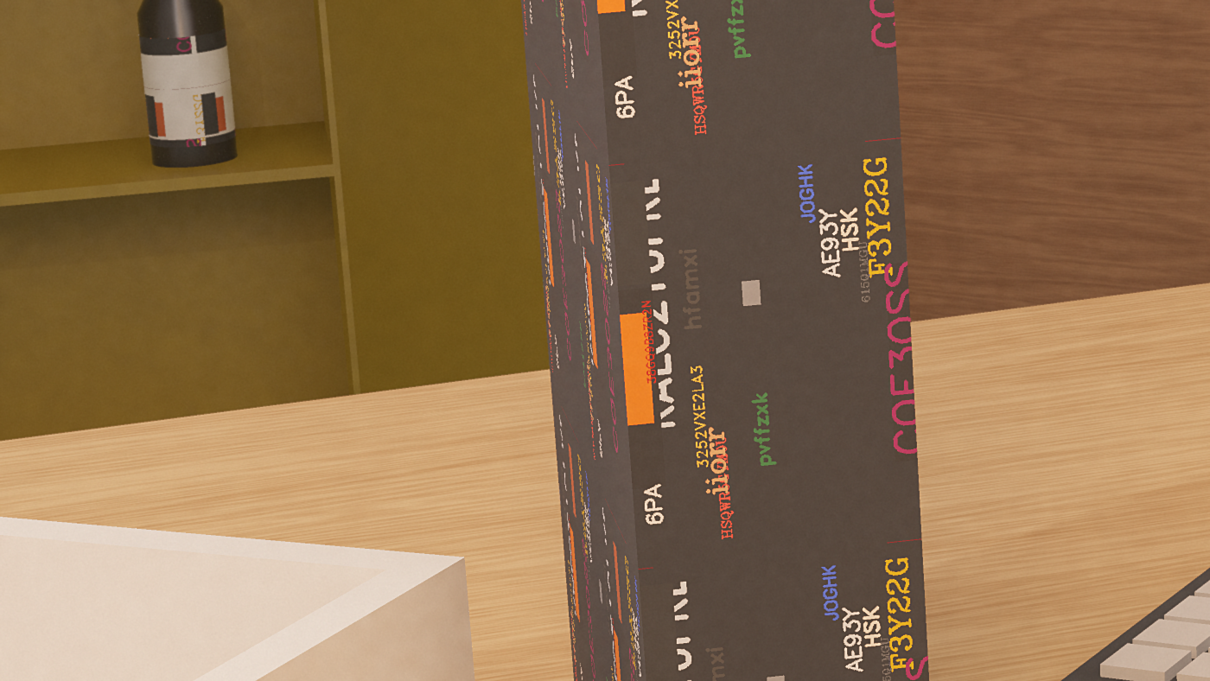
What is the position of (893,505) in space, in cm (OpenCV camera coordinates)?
(5.8, 3.3, 70.7)

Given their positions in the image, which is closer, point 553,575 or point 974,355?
point 553,575

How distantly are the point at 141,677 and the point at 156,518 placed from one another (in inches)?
11.38

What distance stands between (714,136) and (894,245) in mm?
43

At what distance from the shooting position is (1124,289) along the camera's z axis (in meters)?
3.352

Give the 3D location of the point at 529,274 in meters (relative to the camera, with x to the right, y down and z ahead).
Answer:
(-0.049, -0.043, 2.273)

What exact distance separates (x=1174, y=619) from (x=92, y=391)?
193.3 cm

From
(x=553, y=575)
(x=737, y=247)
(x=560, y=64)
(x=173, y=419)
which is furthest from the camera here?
(x=173, y=419)

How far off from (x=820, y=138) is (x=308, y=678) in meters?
0.145

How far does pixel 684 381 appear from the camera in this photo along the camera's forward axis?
69.6cm

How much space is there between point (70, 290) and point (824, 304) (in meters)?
2.037

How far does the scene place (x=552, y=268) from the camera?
822 millimetres

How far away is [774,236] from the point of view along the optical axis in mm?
691

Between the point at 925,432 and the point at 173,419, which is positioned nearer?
the point at 925,432

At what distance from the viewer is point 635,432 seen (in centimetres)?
69.7

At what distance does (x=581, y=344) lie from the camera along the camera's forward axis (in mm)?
773

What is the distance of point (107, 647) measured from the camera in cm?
76.8

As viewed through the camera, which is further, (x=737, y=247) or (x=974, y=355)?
(x=974, y=355)

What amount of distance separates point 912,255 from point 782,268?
2820 millimetres

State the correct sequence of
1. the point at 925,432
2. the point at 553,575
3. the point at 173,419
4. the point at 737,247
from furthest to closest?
1. the point at 173,419
2. the point at 925,432
3. the point at 553,575
4. the point at 737,247

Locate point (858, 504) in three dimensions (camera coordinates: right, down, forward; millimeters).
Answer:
(51, 33, 706)

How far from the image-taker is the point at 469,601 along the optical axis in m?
0.950

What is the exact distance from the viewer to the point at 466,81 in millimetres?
2301
